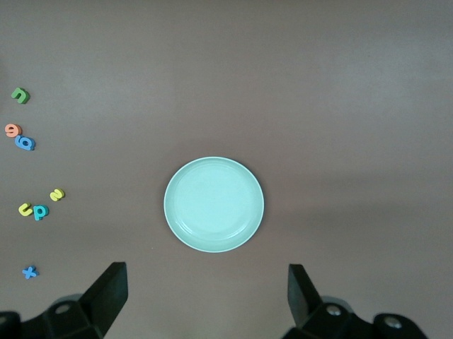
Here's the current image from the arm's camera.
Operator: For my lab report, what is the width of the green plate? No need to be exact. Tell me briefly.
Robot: The green plate: about 201 mm.
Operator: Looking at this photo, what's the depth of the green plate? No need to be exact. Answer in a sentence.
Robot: The camera is 563 mm from the green plate.
